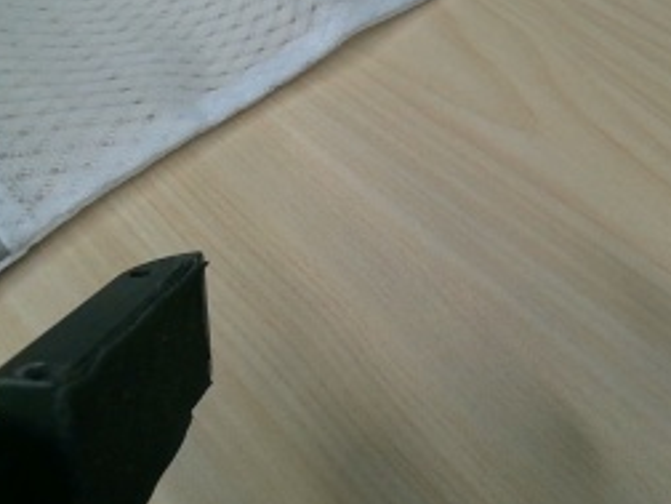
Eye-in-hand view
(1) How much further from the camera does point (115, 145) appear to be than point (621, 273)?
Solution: 29 mm
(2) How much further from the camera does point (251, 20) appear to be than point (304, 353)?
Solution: 51 mm
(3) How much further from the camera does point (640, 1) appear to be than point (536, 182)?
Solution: 28 mm
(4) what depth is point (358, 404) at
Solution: 129 mm
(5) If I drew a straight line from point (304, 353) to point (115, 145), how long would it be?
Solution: 80 mm
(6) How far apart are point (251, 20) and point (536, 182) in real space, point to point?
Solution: 104 mm
